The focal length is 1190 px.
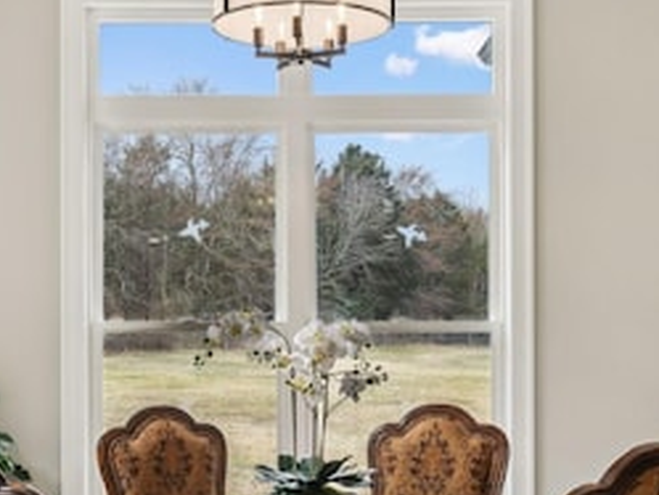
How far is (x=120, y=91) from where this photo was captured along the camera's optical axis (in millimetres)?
4764

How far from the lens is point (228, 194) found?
477 centimetres

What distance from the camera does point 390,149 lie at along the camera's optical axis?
190 inches

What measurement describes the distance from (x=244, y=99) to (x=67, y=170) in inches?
29.6

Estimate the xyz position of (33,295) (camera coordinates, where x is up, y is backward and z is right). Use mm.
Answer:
(-186, -4596, -1157)

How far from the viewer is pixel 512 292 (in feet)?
15.4

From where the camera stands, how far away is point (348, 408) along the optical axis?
15.5 feet

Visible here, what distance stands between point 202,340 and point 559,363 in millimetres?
1407

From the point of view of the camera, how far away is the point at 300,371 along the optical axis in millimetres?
2906

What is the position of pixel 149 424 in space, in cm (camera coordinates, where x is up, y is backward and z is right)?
(-58, -381, -59)

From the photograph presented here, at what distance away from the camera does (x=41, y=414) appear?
455 centimetres

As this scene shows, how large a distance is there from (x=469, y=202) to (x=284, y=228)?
0.75 metres

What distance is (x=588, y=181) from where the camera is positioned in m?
4.75

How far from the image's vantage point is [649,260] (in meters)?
4.72

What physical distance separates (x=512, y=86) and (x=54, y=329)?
203 cm

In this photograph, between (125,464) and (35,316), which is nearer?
(125,464)

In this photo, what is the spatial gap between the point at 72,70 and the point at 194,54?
19.1 inches

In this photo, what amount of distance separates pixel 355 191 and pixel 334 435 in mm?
974

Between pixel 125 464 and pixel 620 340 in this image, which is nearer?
pixel 125 464

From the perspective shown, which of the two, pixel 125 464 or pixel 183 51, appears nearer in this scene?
pixel 125 464

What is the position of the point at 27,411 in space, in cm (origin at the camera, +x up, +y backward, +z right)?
(-64, -455, -118)
